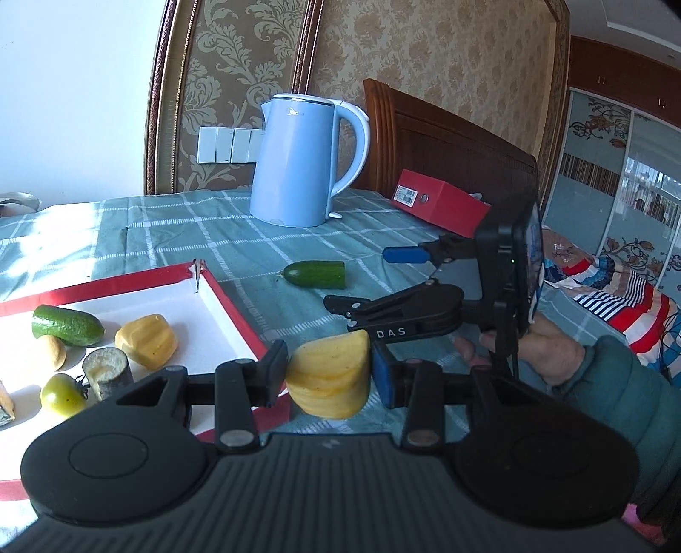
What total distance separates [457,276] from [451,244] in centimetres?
6.8

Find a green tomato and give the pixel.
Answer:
(63,394)

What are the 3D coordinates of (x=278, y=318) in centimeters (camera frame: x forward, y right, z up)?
(31.6, -5.3, -4.9)

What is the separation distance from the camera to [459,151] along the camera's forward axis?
1.236 m

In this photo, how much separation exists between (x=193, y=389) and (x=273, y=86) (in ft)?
2.653

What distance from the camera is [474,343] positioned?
25.3cm

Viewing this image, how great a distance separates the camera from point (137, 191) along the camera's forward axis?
2.047 feet

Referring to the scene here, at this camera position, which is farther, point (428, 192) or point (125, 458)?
point (428, 192)

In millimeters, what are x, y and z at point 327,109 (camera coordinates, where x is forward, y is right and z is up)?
(493, -4, 272)

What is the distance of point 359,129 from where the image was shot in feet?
1.696

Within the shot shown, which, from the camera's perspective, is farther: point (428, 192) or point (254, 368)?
point (428, 192)

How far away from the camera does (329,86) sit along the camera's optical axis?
2.779 feet

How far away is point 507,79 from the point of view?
1.383 meters

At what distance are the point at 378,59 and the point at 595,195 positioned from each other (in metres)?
2.793

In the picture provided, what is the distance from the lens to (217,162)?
2.350 ft

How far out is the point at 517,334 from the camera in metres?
0.181

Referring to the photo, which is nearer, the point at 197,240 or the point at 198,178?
the point at 197,240

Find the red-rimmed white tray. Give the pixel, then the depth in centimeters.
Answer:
(232, 306), 26.3 centimeters

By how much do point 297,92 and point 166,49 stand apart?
1.212 feet
